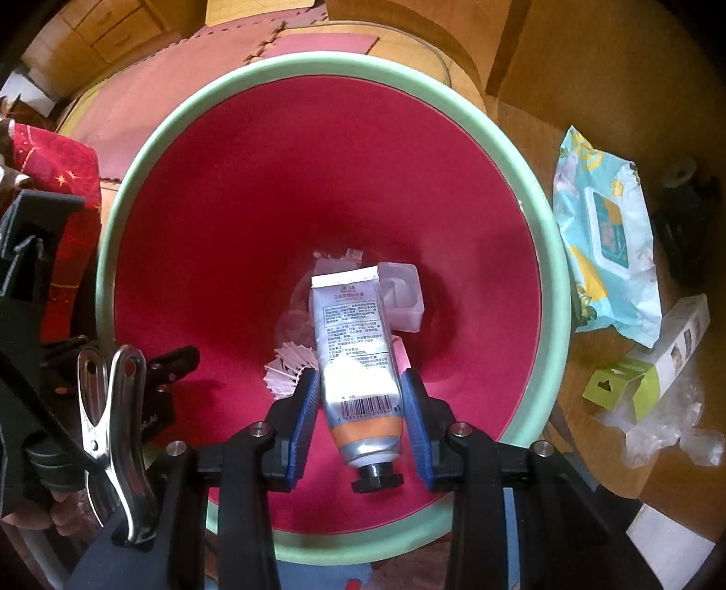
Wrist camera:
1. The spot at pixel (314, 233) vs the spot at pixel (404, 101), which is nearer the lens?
the spot at pixel (404, 101)
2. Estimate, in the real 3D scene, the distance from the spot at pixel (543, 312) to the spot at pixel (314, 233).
9.3 inches
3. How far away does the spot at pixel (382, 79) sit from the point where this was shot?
4.3 inches
